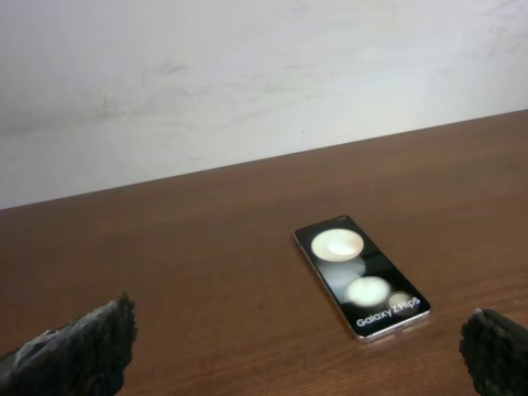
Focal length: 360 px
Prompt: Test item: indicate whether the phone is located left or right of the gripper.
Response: I'm going with right.

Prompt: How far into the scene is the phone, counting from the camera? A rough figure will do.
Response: Somewhere near 32 cm.

